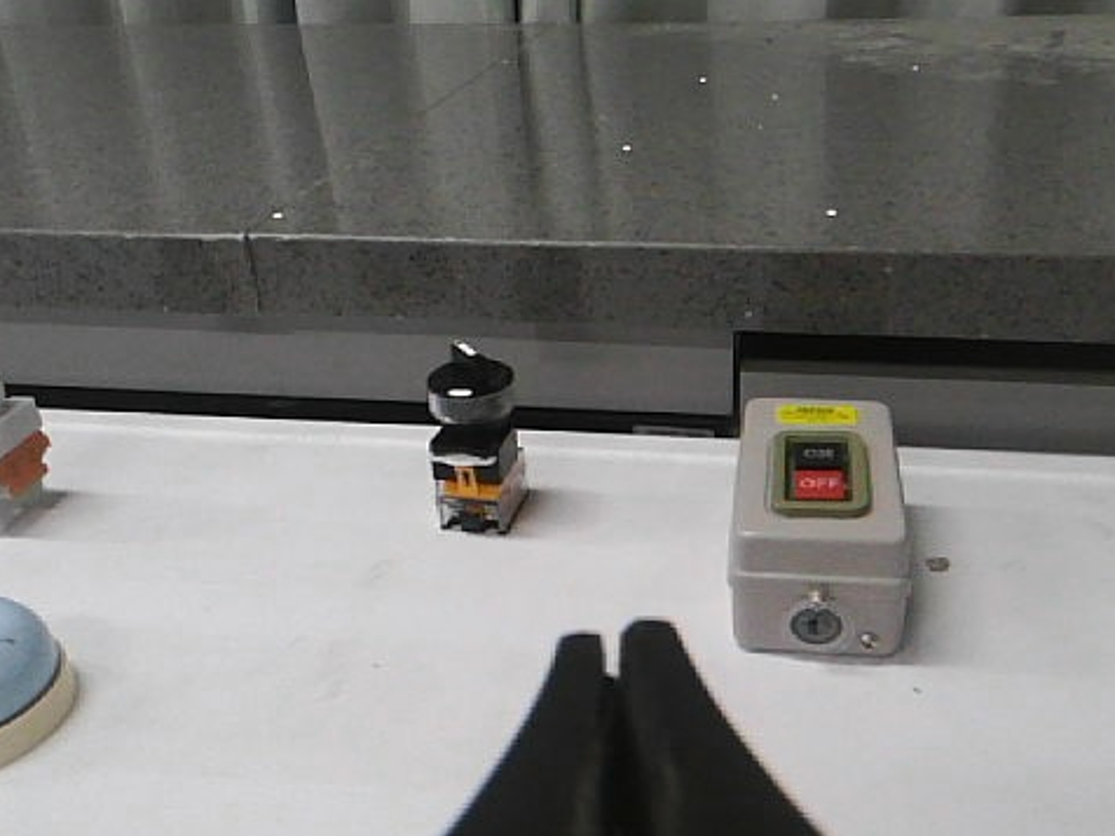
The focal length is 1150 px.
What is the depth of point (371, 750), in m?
0.364
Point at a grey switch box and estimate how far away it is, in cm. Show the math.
Position in the image: (818, 544)
Edge pixels: (732, 526), (905, 526)
Apparent size = 905 - 732 = 173 px
Real size ≈ 5.6 cm
Depth = focal length * real size / apparent size = 1150 * 5.6 / 173 = 37.2 cm
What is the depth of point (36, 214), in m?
0.568
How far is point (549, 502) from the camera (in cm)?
49.2
